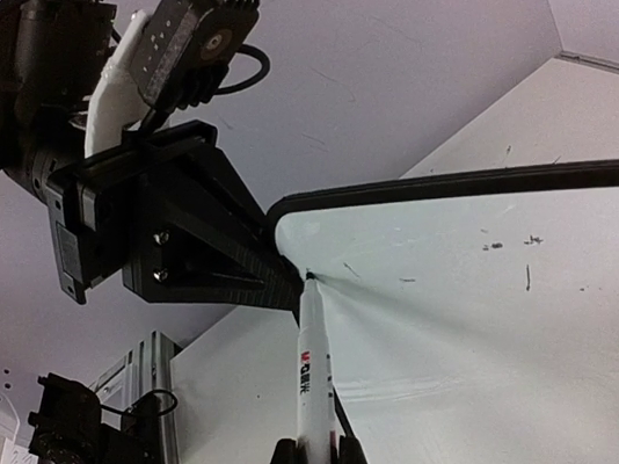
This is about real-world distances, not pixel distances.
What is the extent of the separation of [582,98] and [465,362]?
17.44 inches

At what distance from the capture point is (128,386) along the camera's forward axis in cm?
50.1

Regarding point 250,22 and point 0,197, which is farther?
point 0,197

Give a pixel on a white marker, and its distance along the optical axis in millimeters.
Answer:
(311, 371), 111 millimeters

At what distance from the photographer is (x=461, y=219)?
4.13 inches

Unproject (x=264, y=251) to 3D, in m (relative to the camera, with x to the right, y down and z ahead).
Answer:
(-0.018, 0.008, 0.162)

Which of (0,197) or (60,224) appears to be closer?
(60,224)

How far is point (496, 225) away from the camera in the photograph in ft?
0.321

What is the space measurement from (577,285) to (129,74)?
16.8 centimetres

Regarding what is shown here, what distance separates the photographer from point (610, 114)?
13.82 inches

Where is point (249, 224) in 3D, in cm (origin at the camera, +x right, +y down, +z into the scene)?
(-2.5, -0.3, 16.8)

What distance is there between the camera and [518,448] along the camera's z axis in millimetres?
126

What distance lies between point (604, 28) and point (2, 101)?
0.649 m

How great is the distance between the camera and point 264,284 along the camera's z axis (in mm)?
169

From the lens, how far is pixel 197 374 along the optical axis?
468 mm

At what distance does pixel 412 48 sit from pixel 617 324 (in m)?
0.453

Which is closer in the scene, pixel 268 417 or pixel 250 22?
pixel 250 22

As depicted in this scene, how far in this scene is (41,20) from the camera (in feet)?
0.491
